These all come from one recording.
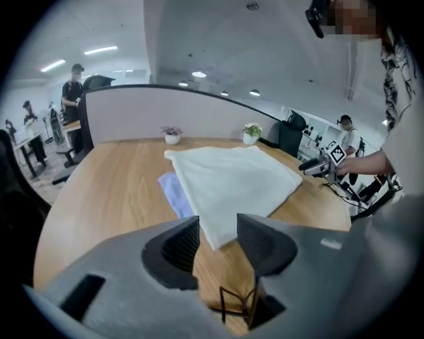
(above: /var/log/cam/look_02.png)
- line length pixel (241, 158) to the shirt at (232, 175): 13 centimetres
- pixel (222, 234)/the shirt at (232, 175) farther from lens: the shirt at (232, 175)
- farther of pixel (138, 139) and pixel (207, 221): pixel (138, 139)
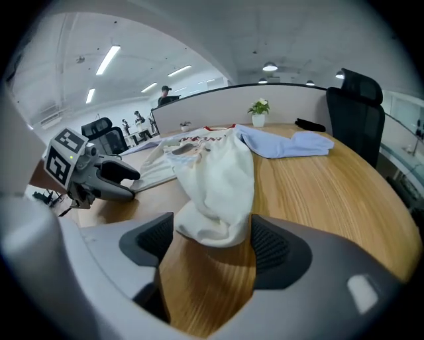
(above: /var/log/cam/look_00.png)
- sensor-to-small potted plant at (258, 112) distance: 46 centimetres
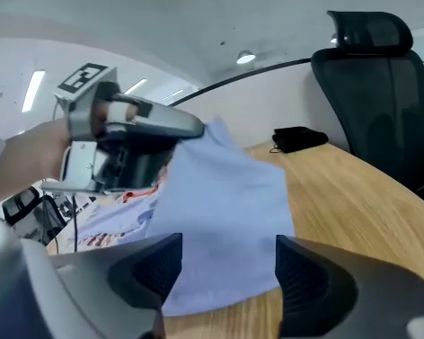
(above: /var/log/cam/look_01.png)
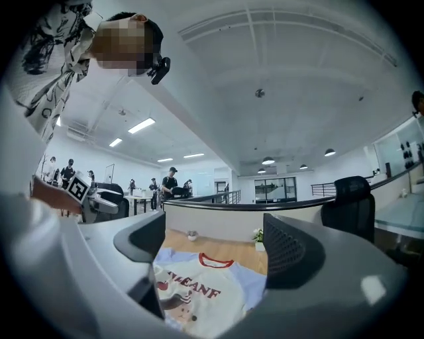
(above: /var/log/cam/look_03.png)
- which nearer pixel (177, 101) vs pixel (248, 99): pixel (177, 101)
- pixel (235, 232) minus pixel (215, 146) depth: -178 centimetres
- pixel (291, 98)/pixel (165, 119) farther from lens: pixel (165, 119)
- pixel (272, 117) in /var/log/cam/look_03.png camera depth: 232 centimetres
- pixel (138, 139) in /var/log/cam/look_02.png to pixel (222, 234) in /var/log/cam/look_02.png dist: 49 centimetres
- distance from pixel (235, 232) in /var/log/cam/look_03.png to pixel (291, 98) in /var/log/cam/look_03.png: 275 centimetres
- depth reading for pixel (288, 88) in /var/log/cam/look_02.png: 262 centimetres
